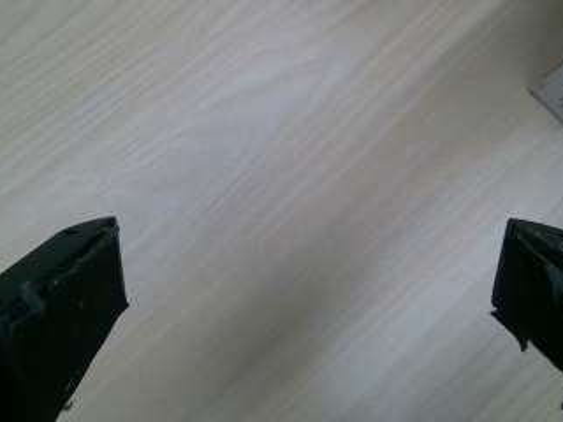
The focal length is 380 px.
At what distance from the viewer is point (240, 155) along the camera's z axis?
192 millimetres

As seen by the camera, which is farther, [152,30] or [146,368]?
[152,30]

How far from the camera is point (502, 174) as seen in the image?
191mm

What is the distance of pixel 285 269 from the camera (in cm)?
18.0

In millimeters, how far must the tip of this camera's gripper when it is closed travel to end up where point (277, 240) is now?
72

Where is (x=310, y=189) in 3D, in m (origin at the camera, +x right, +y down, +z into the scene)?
(0.014, -0.011, 0.189)

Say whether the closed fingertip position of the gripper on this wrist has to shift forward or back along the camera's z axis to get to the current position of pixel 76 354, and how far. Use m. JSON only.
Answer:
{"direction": "back", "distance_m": 0.041}

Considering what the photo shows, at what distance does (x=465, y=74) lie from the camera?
0.202 meters

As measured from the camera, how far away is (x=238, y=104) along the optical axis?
198 mm

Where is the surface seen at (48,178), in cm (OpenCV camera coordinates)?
(-11.8, -1.7, 18.9)

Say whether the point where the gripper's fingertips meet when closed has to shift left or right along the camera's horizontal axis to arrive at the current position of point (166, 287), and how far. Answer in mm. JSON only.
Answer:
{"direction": "left", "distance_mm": 62}

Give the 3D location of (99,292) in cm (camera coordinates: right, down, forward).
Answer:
(-3.9, 1.7, 7.9)

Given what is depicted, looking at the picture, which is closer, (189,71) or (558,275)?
(558,275)

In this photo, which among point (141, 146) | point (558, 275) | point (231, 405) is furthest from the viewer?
point (141, 146)

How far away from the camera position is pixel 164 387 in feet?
0.554

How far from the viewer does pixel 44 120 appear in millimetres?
195

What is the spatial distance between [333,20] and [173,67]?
9.1 cm

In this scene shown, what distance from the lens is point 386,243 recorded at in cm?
18.3

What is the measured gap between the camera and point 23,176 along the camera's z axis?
18.9 cm

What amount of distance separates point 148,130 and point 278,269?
0.098 metres

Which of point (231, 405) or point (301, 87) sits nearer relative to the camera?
point (231, 405)

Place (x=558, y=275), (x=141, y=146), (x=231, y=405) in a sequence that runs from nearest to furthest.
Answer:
1. (x=558, y=275)
2. (x=231, y=405)
3. (x=141, y=146)

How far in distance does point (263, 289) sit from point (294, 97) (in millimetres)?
99

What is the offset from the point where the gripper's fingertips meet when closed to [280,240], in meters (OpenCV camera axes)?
(-0.008, 0.007, 0.070)

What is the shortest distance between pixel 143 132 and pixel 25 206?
0.069 meters

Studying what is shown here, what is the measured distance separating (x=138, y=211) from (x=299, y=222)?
80 millimetres
